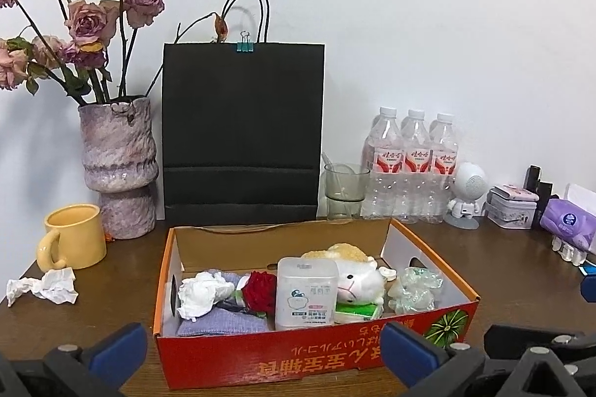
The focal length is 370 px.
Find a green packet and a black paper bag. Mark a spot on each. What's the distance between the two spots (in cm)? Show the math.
Green packet: at (357, 312), depth ≈ 40.4 cm
Black paper bag: at (241, 132), depth ≈ 56.3 cm
Gap across the image ≈ 28.6 cm
Depth gap = 56.3 - 40.4 = 15.9 cm
Total distance = sqrt(gap across the image^2 + depth gap^2) = sqrt(28.6^2 + 15.9^2) = 32.7 cm
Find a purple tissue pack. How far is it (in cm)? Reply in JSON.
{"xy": [571, 226], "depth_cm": 54.1}
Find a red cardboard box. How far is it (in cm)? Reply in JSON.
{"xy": [315, 361], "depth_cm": 33.0}
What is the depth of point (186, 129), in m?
0.554
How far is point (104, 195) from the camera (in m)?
0.595
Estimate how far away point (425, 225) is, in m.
0.709
